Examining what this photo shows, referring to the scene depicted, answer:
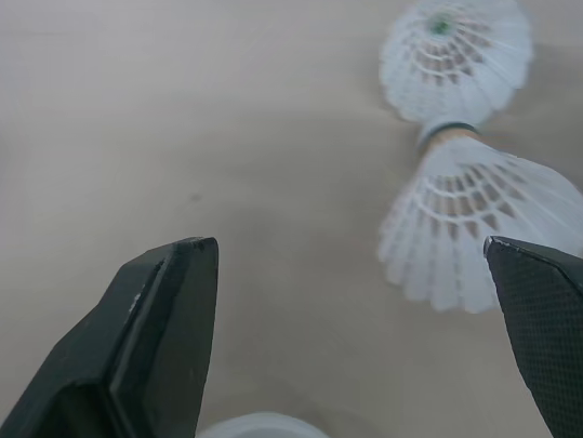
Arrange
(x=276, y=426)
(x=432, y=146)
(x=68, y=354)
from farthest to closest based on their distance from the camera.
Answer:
(x=432, y=146) > (x=276, y=426) > (x=68, y=354)

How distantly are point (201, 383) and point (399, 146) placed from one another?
0.436 ft

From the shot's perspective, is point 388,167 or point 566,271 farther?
point 388,167

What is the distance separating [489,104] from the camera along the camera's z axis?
17.8 centimetres

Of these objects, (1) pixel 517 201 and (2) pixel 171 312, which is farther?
(1) pixel 517 201

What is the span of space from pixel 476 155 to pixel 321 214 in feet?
0.207

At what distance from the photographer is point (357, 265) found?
6.04 inches

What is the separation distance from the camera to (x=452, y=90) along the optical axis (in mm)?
189

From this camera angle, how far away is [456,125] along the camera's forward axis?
6.77 inches

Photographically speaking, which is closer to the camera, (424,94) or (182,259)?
(182,259)

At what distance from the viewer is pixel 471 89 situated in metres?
0.186

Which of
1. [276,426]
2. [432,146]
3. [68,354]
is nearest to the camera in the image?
[68,354]

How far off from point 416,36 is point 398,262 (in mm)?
124

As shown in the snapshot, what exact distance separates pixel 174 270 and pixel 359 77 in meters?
0.168

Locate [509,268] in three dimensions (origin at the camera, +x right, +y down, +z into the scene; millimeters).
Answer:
(47, 11, 89)

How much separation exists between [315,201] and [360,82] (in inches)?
2.93

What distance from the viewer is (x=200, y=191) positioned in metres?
0.191

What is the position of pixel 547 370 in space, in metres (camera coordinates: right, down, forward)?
(0.046, 0.027, 0.074)

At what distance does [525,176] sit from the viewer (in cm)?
14.8

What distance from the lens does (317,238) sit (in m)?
0.163

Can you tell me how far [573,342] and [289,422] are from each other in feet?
0.273

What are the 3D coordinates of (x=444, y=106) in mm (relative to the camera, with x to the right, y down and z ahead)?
(68, -50, 185)

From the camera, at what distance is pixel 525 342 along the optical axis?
0.271 ft
